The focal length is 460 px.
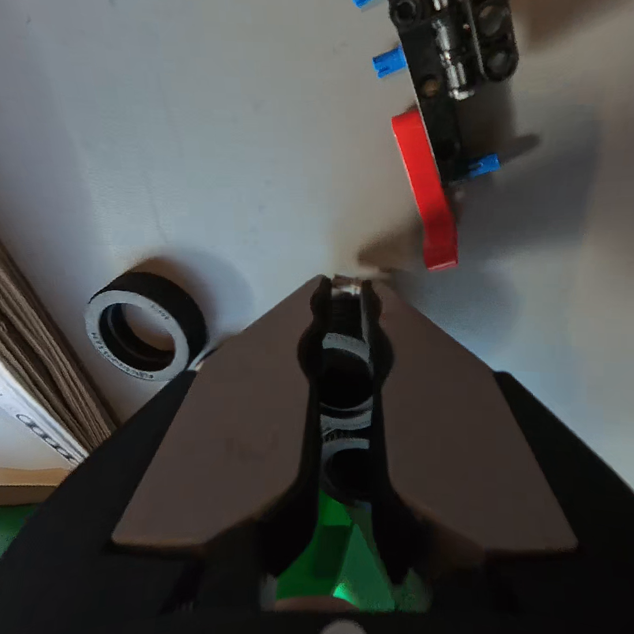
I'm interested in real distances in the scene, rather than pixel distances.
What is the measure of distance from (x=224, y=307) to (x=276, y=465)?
11.2cm

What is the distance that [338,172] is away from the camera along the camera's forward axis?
0.141m

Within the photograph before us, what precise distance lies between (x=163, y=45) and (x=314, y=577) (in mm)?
180

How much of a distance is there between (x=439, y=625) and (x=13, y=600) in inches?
2.05

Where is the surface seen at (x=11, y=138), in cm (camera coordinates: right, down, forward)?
(-10.1, -5.9, 16.4)

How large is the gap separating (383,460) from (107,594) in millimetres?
42

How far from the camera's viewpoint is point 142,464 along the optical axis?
0.077 meters

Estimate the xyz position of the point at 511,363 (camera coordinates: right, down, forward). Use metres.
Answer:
(0.070, 0.017, 0.159)

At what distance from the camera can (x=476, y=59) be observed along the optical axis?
0.103 metres

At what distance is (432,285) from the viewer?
5.98 inches

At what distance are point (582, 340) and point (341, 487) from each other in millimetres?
105

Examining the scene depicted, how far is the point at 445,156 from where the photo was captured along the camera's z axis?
0.410ft

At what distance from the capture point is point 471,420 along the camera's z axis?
8.1 cm

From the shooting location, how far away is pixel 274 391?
3.57 inches

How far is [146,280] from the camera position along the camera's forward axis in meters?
0.175

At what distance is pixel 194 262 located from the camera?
0.565ft

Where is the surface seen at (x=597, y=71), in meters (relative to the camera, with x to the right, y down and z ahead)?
(0.069, -0.060, 0.110)
